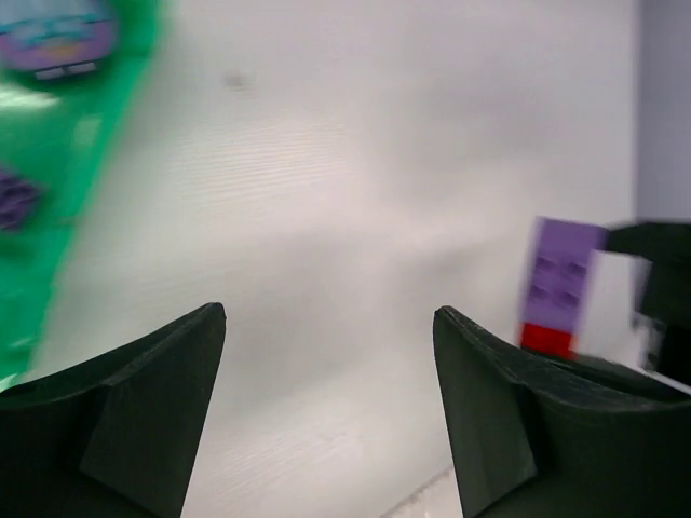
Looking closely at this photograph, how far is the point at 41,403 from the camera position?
0.206 feet

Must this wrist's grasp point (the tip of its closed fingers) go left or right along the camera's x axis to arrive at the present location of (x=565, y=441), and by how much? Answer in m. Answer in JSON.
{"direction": "right", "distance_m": 0.037}

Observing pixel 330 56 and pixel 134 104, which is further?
pixel 330 56

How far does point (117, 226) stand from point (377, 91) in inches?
9.19

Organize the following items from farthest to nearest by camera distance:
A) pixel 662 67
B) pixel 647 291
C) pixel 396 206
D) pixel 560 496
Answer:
1. pixel 662 67
2. pixel 396 206
3. pixel 647 291
4. pixel 560 496

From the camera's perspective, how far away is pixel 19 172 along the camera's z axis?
0.769 feet

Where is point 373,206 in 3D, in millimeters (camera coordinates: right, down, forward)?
(29, -53, 377)

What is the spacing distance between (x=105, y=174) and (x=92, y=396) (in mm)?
230

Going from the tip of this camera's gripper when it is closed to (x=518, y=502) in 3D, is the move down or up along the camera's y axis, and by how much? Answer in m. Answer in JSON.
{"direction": "down", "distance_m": 0.027}

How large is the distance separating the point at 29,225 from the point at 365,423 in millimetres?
319

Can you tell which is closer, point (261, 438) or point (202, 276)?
point (202, 276)

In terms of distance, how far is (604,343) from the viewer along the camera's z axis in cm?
66.0

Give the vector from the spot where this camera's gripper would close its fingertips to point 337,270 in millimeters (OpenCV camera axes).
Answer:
(2, -13, 217)

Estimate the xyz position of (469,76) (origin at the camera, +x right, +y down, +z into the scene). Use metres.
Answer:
(0.128, -0.189, 0.417)

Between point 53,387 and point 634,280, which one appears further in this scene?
point 634,280

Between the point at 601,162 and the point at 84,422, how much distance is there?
0.670m

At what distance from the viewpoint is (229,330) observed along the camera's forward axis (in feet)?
1.054

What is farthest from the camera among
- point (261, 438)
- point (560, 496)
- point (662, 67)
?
point (662, 67)

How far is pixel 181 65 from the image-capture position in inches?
10.87

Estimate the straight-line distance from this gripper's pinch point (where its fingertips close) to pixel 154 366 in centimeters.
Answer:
6.5

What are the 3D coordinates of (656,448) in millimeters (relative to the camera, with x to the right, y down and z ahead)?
(35, 20, 47)

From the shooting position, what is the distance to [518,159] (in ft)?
1.567

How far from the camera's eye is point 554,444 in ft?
0.205

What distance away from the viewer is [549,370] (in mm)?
88

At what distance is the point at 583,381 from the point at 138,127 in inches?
10.99

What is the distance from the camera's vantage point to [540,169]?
0.502 metres

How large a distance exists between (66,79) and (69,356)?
168 millimetres
